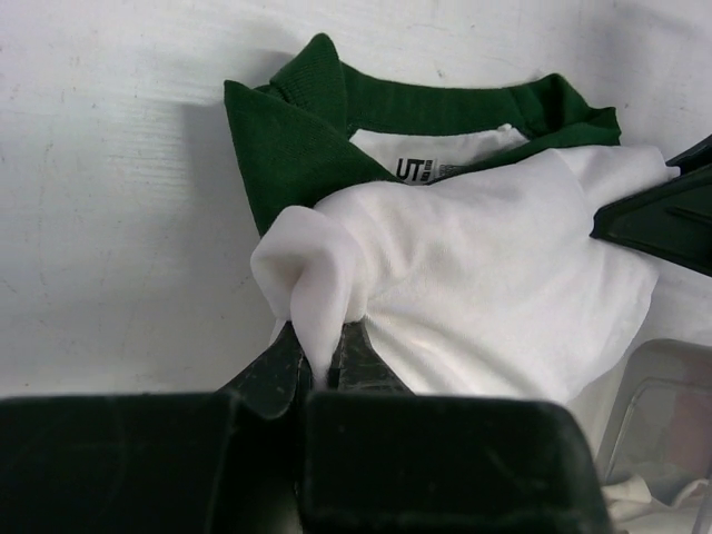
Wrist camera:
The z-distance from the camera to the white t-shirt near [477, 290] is 175 millimetres.
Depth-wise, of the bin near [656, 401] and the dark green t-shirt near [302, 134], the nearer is the dark green t-shirt.
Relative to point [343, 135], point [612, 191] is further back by 43 millimetres.
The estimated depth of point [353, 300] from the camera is 124 millimetres.
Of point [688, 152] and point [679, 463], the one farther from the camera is point [679, 463].
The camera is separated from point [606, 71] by 274 millimetres.
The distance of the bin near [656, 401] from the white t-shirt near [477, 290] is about 330 millimetres.
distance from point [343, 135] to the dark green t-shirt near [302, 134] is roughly 25 millimetres
